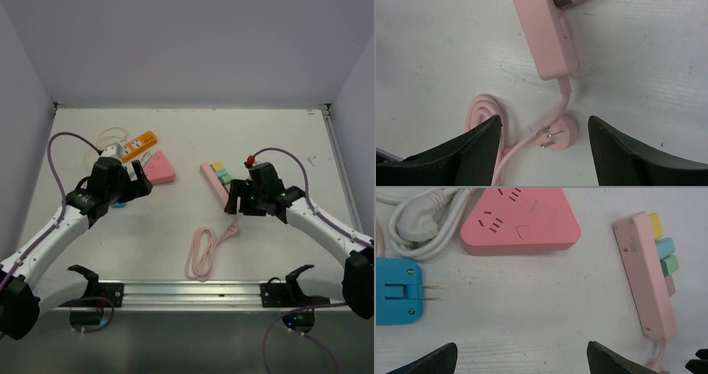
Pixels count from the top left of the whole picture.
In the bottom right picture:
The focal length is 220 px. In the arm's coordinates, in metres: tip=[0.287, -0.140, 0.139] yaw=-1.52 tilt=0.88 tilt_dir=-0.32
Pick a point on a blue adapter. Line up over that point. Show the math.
Blue adapter: at (387, 291)
Where the gripper would land: (483, 324)
Offset right in the image ≈ -0.094 m
Offset up in the image ≈ 0.038 m
Image right, in the arm's axes = (cos(yaw), sin(yaw)) = (cos(-1.52), sin(-1.52)) = (0.051, -0.999)
Image up, in the arm's axes = (-sin(yaw), cos(yaw)) = (0.999, 0.051)
Move = offset right × image right + offset up × image up = -0.094 × (0.051, -0.999) + 0.038 × (0.999, 0.051) = (0.033, 0.096) m
Goal = tip + move = (0.287, -0.140) + (0.033, 0.096) = (0.320, -0.044) m
Distance to move = √(0.033² + 0.096²) = 0.102 m
Lined up before the move (within 0.02 m)? 0.102 ≥ 0.02, so no
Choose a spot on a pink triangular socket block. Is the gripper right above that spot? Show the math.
Pink triangular socket block: at (520, 215)
Where the gripper would land: (483, 324)
Offset right in the image ≈ 0.031 m
Offset up in the image ≈ 0.120 m
Image right, in the arm's axes = (cos(yaw), sin(yaw)) = (cos(-1.52), sin(-1.52)) = (0.051, -0.999)
Image up, in the arm's axes = (-sin(yaw), cos(yaw)) = (0.999, 0.051)
Move = offset right × image right + offset up × image up = 0.031 × (0.051, -0.999) + 0.120 × (0.999, 0.051) = (0.121, -0.025) m
Goal = tip + move = (0.287, -0.140) + (0.121, -0.025) = (0.408, -0.165) m
Distance to move = √(0.121² + (-0.025)²) = 0.124 m
Lined up (within 0.02 m)? 0.124 ≥ 0.02, so no
